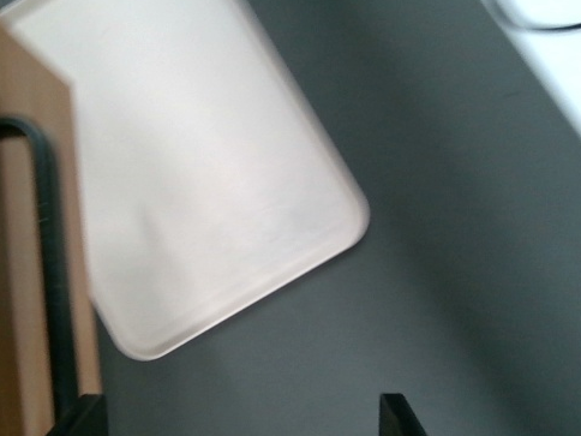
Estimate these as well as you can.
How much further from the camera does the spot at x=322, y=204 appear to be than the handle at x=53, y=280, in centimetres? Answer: 26.1
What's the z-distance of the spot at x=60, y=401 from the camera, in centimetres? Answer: 19.0
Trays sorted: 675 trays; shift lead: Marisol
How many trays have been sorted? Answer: 675 trays
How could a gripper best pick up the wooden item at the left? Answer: Close the jaws around its dark, curved bar and lift gently.
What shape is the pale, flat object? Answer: Rectangular with rounded corners
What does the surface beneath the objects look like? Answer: It is a plain, dark grey surface.
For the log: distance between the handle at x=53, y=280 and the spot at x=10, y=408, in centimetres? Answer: 5.5
